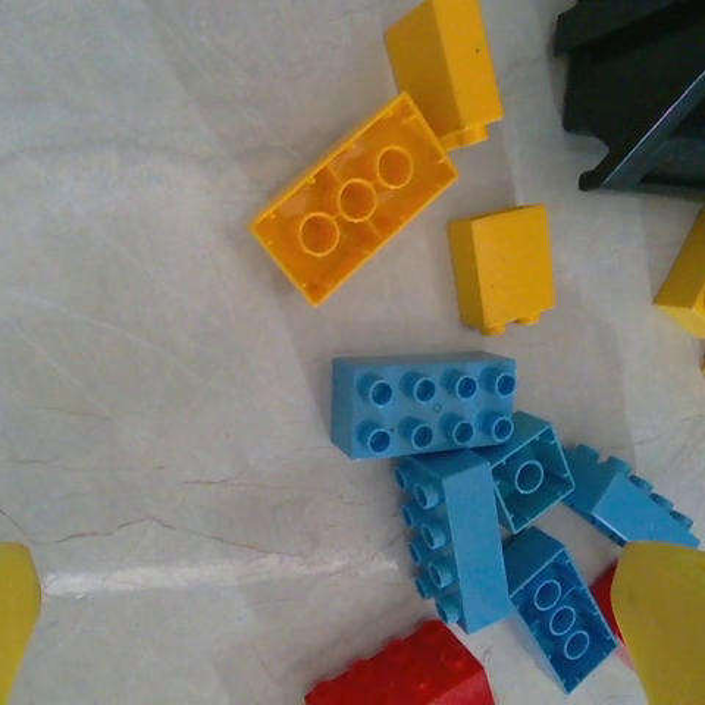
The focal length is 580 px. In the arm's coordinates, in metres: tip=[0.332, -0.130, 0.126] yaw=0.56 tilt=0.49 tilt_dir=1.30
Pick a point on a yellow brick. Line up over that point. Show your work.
Yellow brick: pixel (500, 250)
Where the gripper would land: (204, 421)
Error right in the picture ~ 0.101 m
Error up in the picture ~ 0.056 m
Picture right, in the arm's axes = (cos(yaw), sin(yaw)) = (cos(0.56), sin(0.56)) = (0.847, 0.531)
Picture up, in the arm's axes = (-sin(yaw), cos(yaw)) = (-0.531, 0.847)
Move = error right * picture right + error up * picture up = 0.101 * (0.847, 0.531) + 0.056 * (-0.531, 0.847) = (0.056, 0.101) m
New position = tip + move = (0.332, -0.130) + (0.056, 0.101) = (0.388, -0.029) m
Length of the move = sqrt(0.056**2 + 0.101**2) = 0.115 m
Lined up already (within 0.02 m)? 0.115 >= 0.02, so no
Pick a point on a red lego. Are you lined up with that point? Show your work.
Red lego: pixel (422, 669)
Where the gripper would land: (204, 421)
Error right in the picture ~ 0.074 m
Error up in the picture ~ -0.097 m
Picture right, in the arm's axes = (cos(yaw), sin(yaw)) = (cos(0.56), sin(0.56)) = (0.847, 0.531)
Picture up, in the arm's axes = (-sin(yaw), cos(yaw)) = (-0.531, 0.847)
Move = error right * picture right + error up * picture up = 0.074 * (0.847, 0.531) + (-0.097) * (-0.531, 0.847) = (0.114, -0.043) m
New position = tip + move = (0.332, -0.130) + (0.114, -0.043) = (0.446, -0.173) m
Length of the move = sqrt(0.114**2 + (-0.043)**2) = 0.122 m
Lined up (within 0.02 m)? 0.122 >= 0.02, so no
